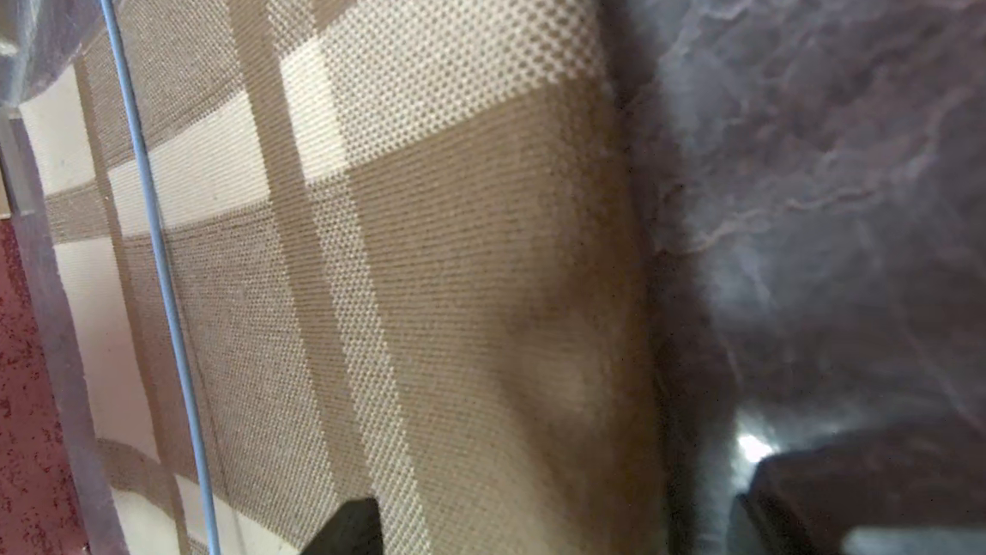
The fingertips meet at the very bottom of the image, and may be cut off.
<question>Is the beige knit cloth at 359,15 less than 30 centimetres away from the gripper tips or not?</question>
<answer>yes</answer>
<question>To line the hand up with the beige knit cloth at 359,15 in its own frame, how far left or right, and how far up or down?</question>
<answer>left: 4.2 centimetres, then up: 6.6 centimetres</answer>
